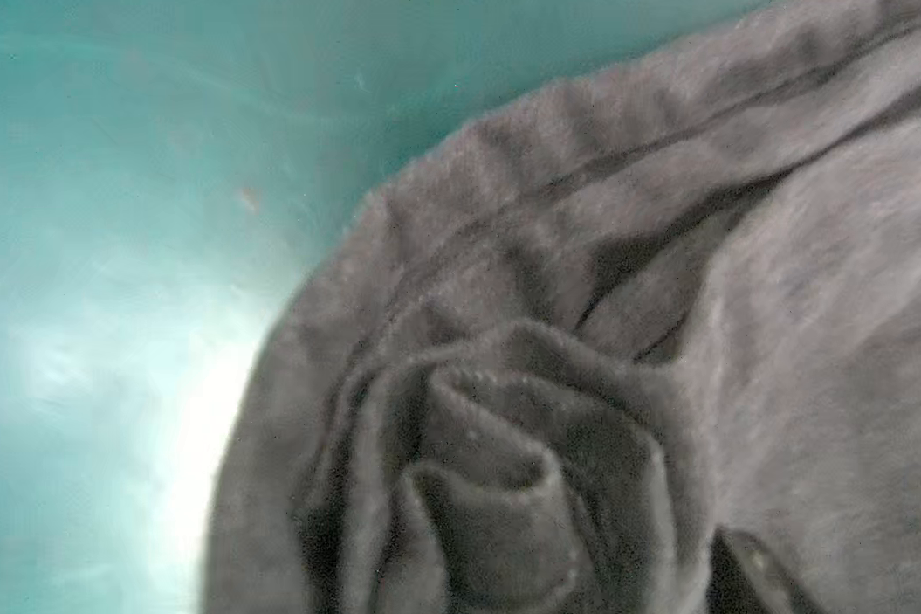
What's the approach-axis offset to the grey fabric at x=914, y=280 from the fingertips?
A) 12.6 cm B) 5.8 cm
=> B
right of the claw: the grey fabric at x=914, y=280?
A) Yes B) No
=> A
